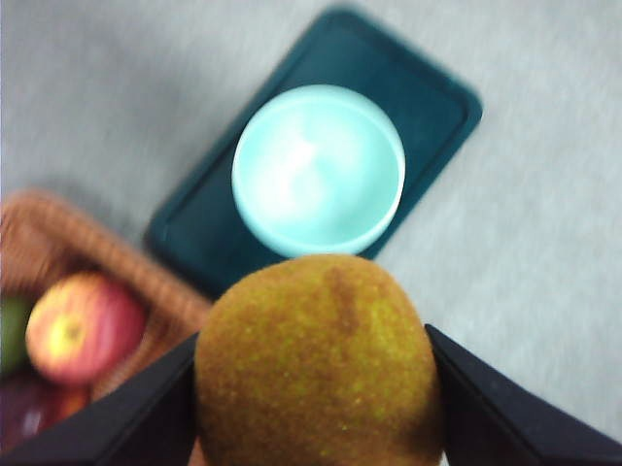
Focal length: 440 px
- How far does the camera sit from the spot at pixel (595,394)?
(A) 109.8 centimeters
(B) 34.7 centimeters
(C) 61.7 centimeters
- B
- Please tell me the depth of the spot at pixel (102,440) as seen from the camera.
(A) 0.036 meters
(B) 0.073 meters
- B
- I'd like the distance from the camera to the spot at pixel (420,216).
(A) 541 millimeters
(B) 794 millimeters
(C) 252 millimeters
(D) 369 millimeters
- D
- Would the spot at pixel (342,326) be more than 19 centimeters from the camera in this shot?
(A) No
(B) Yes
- A
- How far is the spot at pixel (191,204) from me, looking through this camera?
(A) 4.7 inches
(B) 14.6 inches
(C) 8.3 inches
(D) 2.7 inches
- B
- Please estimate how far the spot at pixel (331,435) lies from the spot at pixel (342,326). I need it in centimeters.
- 2.0 centimeters
